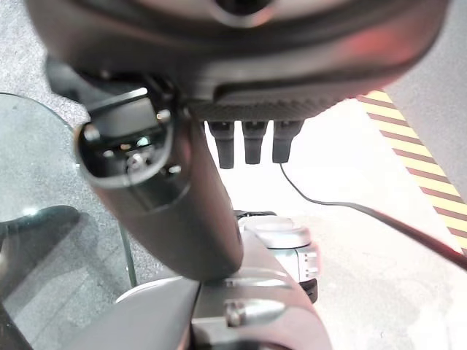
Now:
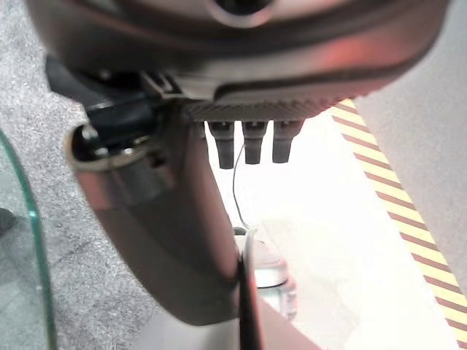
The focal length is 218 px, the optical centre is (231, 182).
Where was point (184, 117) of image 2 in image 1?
on the gripper
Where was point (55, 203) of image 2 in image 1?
hidden
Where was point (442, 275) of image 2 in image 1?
out of view
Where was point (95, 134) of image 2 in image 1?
on the gripper
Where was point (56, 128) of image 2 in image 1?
hidden
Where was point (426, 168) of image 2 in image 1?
out of view
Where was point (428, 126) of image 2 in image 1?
out of view
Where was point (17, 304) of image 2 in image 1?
[87, 286]
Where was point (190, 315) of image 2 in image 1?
on the gripper
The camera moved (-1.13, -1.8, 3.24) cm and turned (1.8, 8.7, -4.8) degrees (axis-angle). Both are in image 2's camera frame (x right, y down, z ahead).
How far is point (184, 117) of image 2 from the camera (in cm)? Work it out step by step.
In image 1: it moves with the camera, so can't triangulate
Estimated depth ≈ 6.0 cm
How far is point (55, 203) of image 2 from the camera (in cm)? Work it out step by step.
In image 1: hidden, so can't triangulate
Estimated depth ≈ 58.9 cm
